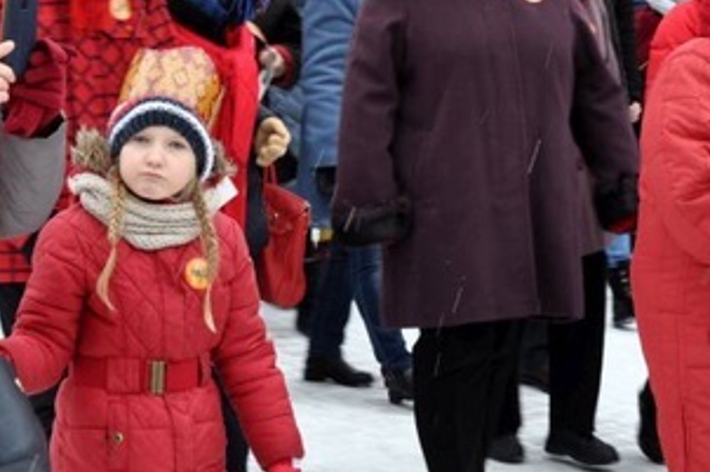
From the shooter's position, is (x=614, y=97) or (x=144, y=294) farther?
(x=614, y=97)

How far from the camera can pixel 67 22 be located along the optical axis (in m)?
5.34

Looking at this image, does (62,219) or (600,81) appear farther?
(600,81)

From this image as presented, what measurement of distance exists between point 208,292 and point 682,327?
3.59ft

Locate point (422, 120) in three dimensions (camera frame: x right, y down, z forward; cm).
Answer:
(20, -35, 609)

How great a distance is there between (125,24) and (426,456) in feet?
5.68

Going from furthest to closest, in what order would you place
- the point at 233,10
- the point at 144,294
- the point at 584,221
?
the point at 584,221 → the point at 233,10 → the point at 144,294

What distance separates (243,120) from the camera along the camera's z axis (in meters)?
5.84

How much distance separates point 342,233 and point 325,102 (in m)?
1.80

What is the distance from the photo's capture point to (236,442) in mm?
5875

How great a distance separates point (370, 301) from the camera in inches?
328

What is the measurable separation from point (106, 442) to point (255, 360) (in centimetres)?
42

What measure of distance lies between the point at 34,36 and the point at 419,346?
2780 mm

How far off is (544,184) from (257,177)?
104cm

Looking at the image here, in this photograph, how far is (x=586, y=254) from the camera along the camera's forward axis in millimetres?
7082

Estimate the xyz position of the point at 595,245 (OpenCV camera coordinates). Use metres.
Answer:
(0.83, 0.03, 6.98)

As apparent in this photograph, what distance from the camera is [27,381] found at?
4417mm

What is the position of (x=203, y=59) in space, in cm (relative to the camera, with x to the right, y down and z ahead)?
(-35, -41, 463)

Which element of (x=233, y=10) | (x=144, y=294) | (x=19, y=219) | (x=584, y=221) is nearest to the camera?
(x=19, y=219)

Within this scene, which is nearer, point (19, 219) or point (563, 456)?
point (19, 219)

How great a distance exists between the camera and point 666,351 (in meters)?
4.72

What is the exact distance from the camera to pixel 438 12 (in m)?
6.01

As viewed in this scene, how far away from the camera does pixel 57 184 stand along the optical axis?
3.87 meters
